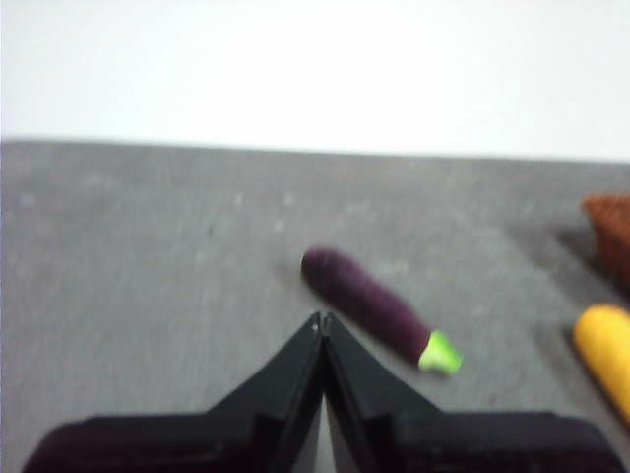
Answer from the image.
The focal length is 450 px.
- Distance and direction, both horizontal and vertical, from the gripper's aim to the green cap? Roughly is fine.
- right 8 centimeters, then down 12 centimeters
- How far ahead along the tool axis is the green cap from the TCP? Roughly is fine.
- 16 centimeters
